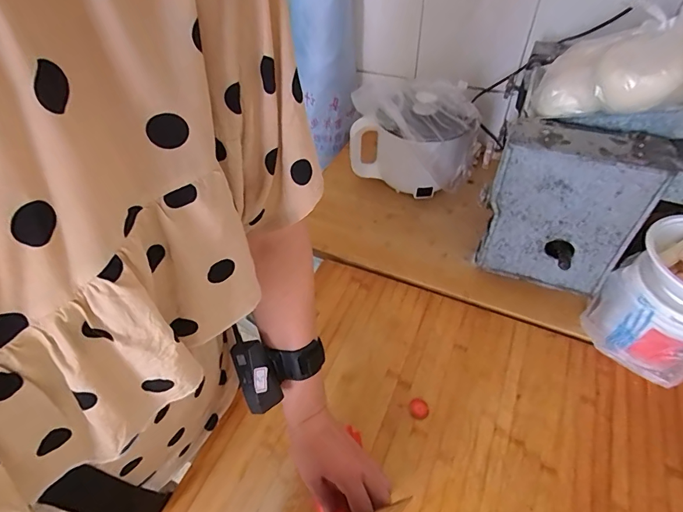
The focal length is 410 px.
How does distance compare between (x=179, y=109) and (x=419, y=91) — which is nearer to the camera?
(x=179, y=109)

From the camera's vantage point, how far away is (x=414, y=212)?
797mm

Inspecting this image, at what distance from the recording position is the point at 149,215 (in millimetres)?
217

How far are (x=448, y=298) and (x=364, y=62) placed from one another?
1.852 ft

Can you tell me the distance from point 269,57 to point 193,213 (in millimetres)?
100

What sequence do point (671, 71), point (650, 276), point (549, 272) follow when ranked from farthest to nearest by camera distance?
point (549, 272), point (650, 276), point (671, 71)

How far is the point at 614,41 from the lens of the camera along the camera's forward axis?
21.15 inches

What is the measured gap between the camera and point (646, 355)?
0.554m

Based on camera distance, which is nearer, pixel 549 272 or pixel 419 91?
pixel 549 272

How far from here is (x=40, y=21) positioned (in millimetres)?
152

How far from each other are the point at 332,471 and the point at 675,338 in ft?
1.438

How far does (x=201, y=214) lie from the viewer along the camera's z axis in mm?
236

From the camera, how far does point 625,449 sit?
20.33 inches

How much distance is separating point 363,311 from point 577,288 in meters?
0.311

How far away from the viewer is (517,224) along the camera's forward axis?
0.581 metres

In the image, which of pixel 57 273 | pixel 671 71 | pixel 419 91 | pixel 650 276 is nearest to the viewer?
pixel 57 273

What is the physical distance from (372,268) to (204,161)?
0.504 meters

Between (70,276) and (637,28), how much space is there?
0.665 m

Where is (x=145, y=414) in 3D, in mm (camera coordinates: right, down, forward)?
(-131, 106, 267)

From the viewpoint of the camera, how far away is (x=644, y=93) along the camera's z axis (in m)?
0.441

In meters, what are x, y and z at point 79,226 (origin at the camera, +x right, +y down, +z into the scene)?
(-0.120, -0.014, 0.182)

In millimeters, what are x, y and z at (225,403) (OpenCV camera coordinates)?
(-142, 179, 491)
